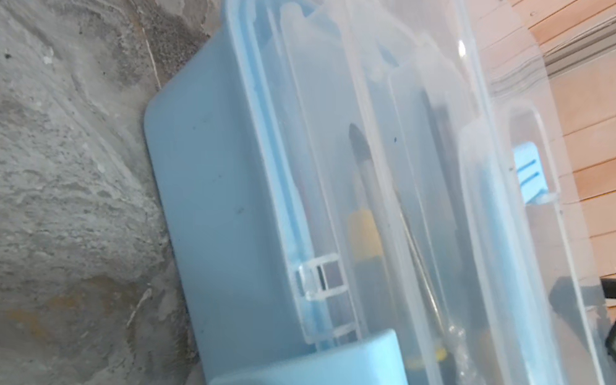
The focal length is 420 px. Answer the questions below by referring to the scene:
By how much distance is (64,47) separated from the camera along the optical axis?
0.175 m

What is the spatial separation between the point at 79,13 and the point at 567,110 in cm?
82.7

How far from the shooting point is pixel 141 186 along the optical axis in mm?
176

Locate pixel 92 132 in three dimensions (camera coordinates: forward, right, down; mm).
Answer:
(171, -75, -18)

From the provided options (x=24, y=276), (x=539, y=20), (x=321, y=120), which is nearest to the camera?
(x=321, y=120)

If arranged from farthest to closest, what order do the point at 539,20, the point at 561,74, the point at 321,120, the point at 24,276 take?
the point at 561,74, the point at 539,20, the point at 24,276, the point at 321,120

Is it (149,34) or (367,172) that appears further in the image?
(149,34)

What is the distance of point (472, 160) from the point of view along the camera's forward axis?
0.097 meters

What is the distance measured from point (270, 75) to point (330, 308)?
0.063 m

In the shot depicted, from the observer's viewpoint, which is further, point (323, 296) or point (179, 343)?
point (179, 343)

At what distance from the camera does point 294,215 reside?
12.0 centimetres

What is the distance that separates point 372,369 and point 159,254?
0.346ft

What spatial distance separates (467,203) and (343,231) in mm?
34

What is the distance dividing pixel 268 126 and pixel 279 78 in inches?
0.51

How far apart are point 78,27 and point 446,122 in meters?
0.146

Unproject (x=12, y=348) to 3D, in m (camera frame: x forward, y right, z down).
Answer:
(0.132, -0.083, 0.043)

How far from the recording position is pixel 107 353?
0.481ft

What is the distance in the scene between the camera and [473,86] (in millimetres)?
103

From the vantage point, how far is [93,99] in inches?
6.91

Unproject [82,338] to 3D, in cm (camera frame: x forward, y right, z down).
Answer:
(14.4, -7.1, 4.5)

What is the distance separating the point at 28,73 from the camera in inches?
6.42

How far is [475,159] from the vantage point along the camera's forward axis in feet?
0.317

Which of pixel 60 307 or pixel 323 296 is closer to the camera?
pixel 323 296
